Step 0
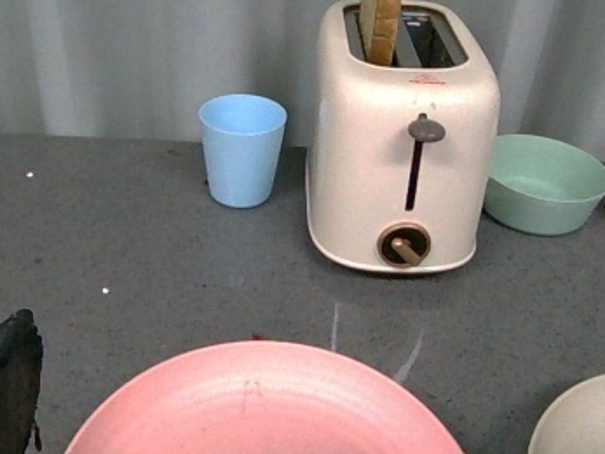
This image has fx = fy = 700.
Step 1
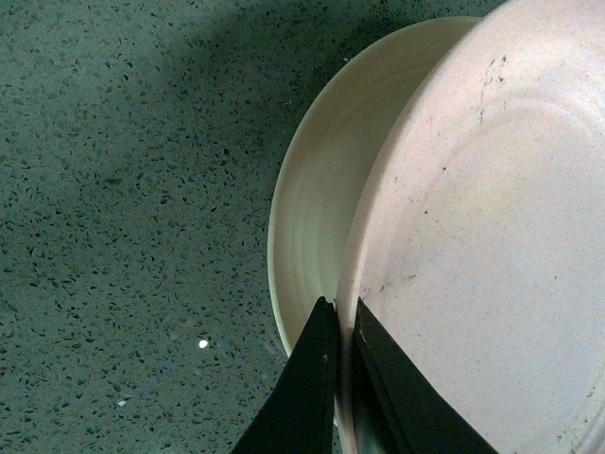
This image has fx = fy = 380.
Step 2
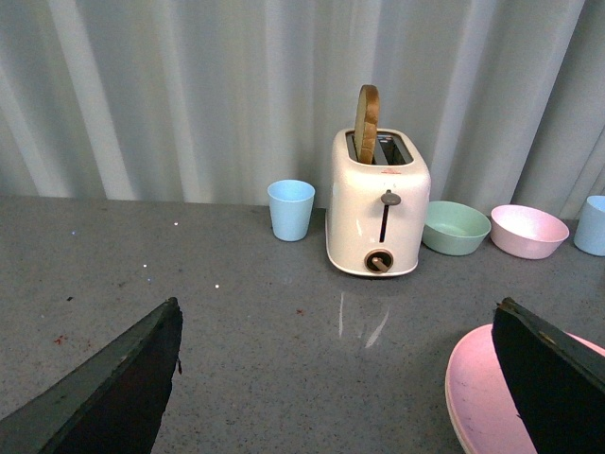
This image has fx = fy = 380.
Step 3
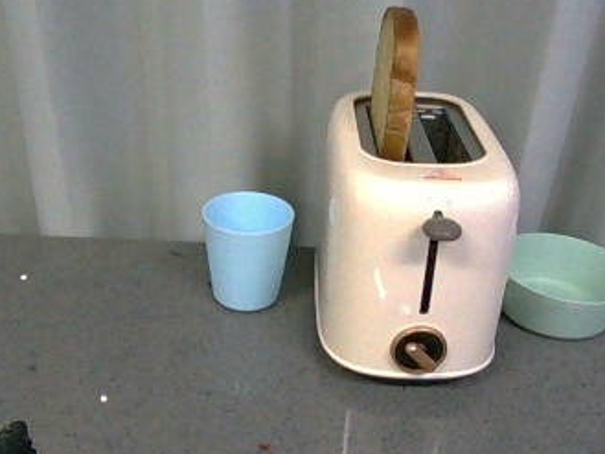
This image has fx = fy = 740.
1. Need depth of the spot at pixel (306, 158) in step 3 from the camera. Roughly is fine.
73 centimetres
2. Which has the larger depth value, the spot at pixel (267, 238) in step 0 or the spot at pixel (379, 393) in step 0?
the spot at pixel (267, 238) in step 0
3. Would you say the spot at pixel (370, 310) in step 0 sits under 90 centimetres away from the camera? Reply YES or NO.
YES
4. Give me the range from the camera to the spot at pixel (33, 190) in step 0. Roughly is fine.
64 centimetres
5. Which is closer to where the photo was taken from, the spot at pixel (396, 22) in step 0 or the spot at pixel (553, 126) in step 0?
the spot at pixel (396, 22) in step 0
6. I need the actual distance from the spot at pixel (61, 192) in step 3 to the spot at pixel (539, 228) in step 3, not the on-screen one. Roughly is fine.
48 centimetres
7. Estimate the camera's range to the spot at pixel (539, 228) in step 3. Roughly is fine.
76 centimetres
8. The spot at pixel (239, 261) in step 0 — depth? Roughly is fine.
58 centimetres
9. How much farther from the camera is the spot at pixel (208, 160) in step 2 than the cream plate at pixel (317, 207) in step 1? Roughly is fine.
53 centimetres
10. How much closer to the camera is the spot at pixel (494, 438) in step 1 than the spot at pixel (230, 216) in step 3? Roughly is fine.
51 centimetres
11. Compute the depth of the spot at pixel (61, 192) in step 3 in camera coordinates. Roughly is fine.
71 centimetres
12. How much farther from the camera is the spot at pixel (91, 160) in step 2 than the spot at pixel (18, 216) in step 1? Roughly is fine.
57 centimetres
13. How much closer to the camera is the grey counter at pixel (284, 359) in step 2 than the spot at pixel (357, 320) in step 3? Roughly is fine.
10 centimetres
